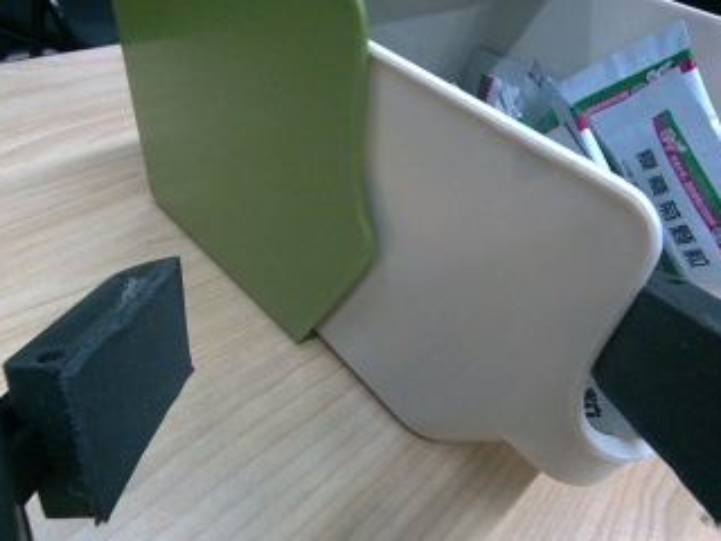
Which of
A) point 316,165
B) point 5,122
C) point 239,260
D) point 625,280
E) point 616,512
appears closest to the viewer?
point 625,280

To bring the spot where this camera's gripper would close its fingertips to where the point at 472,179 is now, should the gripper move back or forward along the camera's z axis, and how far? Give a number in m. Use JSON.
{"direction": "back", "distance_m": 0.026}

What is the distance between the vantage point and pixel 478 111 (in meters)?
0.08

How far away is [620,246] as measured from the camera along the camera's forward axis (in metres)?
0.07

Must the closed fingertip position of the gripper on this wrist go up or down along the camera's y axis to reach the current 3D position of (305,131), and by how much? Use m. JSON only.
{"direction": "up", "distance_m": 0.044}

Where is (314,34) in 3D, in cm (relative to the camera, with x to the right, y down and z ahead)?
(-1.1, -5.4, 11.1)

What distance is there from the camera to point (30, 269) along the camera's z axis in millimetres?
202

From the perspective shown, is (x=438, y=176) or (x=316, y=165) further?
(x=316, y=165)

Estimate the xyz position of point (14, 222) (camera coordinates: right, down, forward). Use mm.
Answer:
(-161, -23, 222)

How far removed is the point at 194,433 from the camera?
15.7 centimetres

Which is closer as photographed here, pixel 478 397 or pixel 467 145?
pixel 467 145

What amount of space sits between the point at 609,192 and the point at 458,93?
30mm

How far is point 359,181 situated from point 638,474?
13.7 cm

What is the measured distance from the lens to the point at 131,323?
0.243 feet

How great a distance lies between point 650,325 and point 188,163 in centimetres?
16.9

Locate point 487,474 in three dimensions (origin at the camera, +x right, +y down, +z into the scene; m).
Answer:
(0.041, 0.066, 0.159)

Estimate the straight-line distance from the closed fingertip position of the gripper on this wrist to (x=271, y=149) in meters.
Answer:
0.06

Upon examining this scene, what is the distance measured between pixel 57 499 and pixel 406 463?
0.11 m

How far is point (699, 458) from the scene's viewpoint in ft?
0.23

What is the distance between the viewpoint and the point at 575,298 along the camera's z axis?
84 mm

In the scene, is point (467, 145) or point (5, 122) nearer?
point (467, 145)

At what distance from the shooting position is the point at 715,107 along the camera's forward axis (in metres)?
0.17

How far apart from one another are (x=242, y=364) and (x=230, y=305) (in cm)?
3.0

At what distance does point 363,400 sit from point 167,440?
66mm

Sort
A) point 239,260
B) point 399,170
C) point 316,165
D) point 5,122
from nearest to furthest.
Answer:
point 399,170 → point 316,165 → point 239,260 → point 5,122

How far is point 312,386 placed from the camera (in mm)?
176

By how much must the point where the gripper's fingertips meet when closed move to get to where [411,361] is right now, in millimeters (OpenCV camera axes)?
(9, 19, 32)
